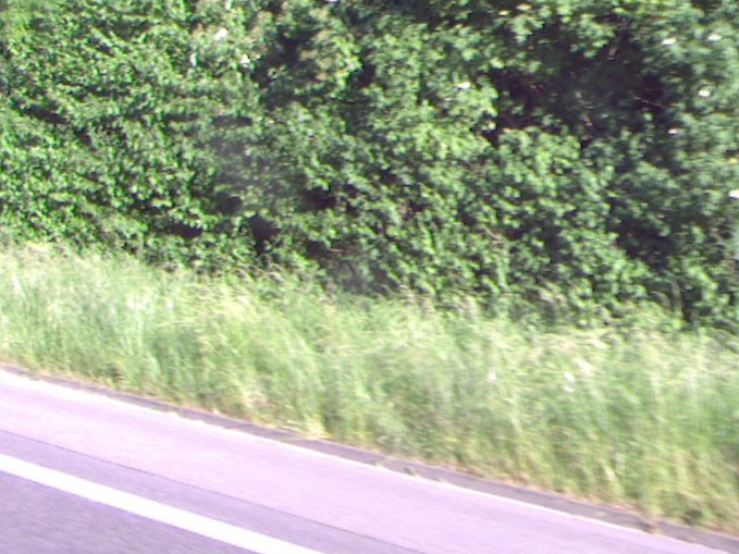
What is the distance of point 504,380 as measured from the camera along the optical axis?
10.3 meters

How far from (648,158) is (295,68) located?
641cm

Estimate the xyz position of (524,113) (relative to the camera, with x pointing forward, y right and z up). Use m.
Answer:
(13.89, 2.03, 2.05)

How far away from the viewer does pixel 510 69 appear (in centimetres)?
1332

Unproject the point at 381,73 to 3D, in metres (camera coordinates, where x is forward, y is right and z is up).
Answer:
(13.62, 0.17, 2.46)

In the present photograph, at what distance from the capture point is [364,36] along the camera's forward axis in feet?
47.3

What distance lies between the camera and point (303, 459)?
9149 millimetres

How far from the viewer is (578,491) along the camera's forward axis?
826 cm

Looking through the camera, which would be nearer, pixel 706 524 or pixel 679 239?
pixel 706 524

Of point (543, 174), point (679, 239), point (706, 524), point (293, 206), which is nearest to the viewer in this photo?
point (706, 524)

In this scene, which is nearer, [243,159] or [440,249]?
[440,249]

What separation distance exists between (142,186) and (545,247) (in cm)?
649

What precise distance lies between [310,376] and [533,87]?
18.6 ft

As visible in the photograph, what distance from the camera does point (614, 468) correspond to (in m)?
8.30

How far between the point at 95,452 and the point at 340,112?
7.41 m

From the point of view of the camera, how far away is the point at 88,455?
8.26 meters

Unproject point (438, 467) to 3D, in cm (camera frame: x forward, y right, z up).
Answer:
(906, 59, -156)

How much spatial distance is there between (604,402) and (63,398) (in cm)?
537

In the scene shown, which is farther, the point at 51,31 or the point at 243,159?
the point at 51,31

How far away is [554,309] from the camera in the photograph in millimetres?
12719

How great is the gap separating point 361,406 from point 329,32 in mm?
6694

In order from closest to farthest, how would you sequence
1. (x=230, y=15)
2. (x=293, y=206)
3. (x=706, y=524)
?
(x=706, y=524), (x=293, y=206), (x=230, y=15)

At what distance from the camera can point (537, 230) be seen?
12920 millimetres
